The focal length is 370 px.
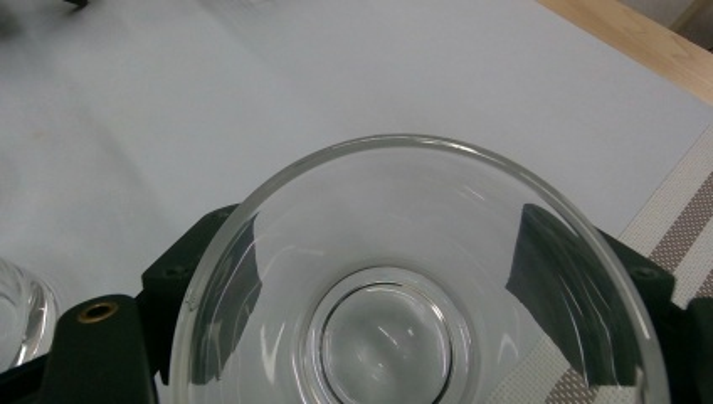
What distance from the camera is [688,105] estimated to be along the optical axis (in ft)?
0.704

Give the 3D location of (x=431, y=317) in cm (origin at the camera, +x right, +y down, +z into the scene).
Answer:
(2.7, 4.1, 12.9)

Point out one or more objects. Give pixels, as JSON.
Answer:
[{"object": "clear glass bowl", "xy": [412, 287]}]

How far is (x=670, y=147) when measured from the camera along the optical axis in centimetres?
20.0

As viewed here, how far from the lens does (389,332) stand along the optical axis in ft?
0.408

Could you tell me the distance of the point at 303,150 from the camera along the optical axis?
189mm

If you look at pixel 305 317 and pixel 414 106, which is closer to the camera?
pixel 305 317

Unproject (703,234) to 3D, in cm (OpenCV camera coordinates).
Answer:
(16.8, 1.6, 17.5)

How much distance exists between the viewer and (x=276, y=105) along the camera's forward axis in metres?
0.202

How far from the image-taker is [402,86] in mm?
212

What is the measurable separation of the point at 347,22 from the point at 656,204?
20.3cm

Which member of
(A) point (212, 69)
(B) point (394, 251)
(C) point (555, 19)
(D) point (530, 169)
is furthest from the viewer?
(C) point (555, 19)

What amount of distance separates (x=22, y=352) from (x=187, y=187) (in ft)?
0.285

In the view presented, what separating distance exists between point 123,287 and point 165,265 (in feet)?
0.343

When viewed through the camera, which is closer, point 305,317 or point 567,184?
point 305,317

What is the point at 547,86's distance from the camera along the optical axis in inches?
8.55

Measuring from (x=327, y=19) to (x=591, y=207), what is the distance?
190 millimetres

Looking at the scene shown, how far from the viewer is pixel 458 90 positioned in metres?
0.213
